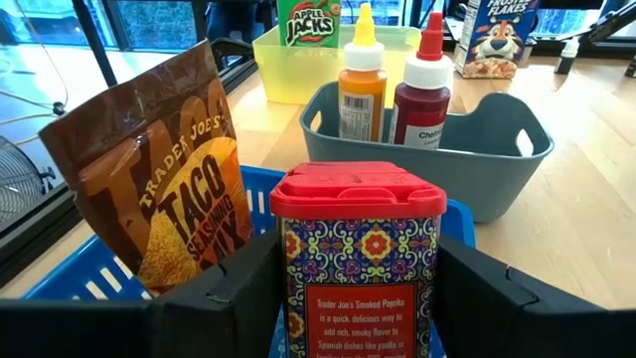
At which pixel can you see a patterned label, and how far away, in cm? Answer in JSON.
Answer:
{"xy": [358, 253], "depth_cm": 8.0}

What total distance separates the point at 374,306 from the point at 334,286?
1.2 centimetres

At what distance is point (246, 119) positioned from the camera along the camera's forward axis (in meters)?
0.352

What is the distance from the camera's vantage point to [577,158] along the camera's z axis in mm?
282

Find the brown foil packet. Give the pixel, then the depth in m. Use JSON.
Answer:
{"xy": [160, 189], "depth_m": 0.100}

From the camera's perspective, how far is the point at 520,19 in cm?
40.3

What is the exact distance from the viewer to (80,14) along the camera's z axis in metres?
2.253

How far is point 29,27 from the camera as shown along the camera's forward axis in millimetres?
3344

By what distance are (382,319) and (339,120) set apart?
0.614 ft

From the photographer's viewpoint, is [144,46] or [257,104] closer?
[257,104]

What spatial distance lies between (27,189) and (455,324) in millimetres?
1571

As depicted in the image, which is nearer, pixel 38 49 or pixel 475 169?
pixel 475 169

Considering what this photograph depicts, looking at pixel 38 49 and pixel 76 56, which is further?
pixel 38 49

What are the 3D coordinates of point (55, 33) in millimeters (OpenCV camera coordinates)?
(-2825, -1581, 3383)

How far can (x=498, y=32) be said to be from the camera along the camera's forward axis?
0.412 m

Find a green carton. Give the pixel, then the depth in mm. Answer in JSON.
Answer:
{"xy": [309, 23], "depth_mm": 387}

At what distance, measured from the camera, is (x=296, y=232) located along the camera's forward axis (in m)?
0.079

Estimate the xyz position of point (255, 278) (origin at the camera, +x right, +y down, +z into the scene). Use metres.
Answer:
(-0.014, 0.021, 0.070)

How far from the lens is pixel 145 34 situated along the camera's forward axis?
3485 mm

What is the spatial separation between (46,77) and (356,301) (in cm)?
400.7
